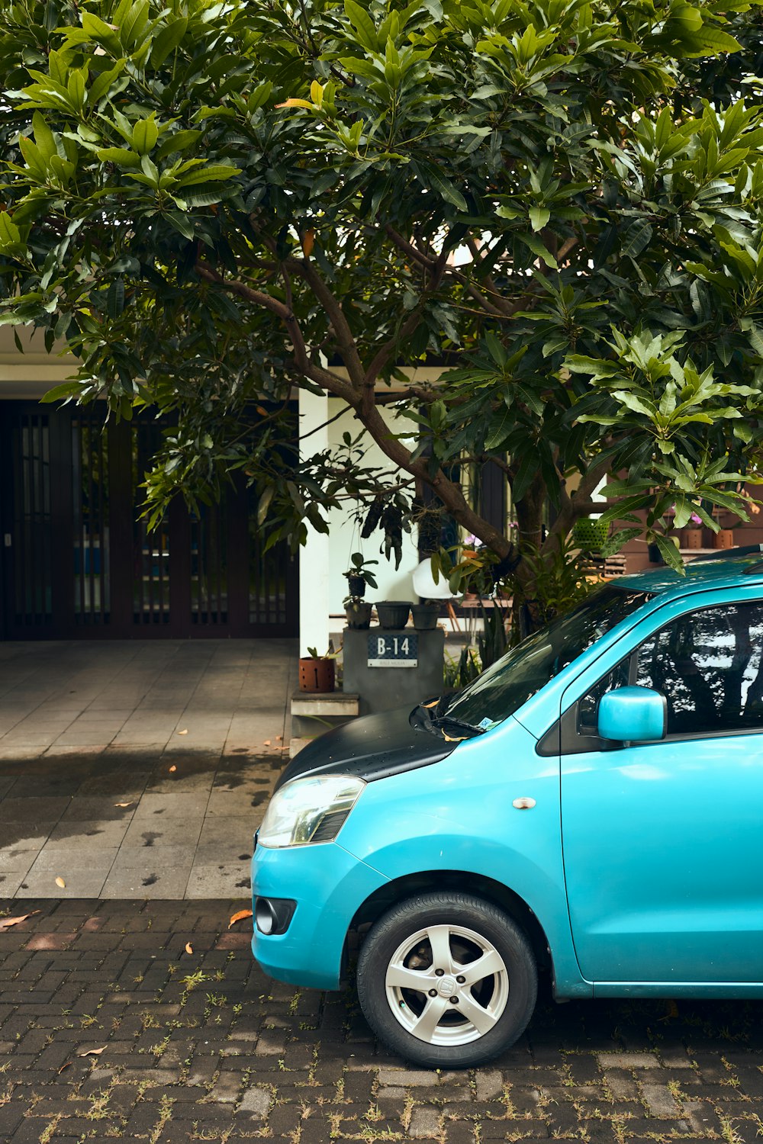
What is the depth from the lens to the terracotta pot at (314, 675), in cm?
904.7
